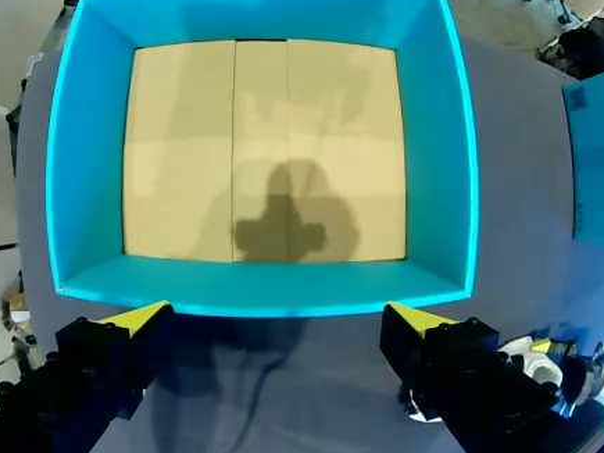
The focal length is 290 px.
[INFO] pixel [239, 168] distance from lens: 33.1 cm
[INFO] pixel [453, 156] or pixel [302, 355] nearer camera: pixel [453, 156]
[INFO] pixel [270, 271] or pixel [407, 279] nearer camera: pixel [407, 279]
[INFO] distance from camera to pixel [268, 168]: 33.4 cm
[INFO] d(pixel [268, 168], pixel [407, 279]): 19.5 cm
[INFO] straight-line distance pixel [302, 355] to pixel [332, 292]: 16.7 cm
